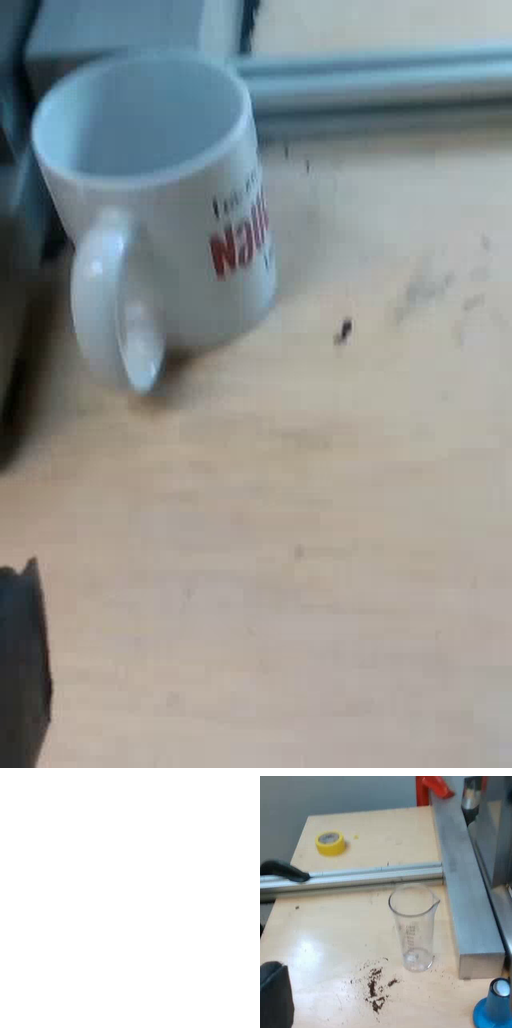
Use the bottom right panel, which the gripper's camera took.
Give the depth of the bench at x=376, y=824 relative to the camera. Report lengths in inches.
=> The depth is 28.6 inches.
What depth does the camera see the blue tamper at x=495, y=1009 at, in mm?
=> I'd estimate 346 millimetres.
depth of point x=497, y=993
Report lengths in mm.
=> Approximately 331 millimetres.
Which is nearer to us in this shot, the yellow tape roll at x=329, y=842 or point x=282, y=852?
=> That would be the yellow tape roll at x=329, y=842.
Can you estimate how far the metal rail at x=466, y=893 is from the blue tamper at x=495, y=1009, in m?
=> It's about 0.168 metres.
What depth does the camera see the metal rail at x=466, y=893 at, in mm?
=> 464 millimetres from the camera.
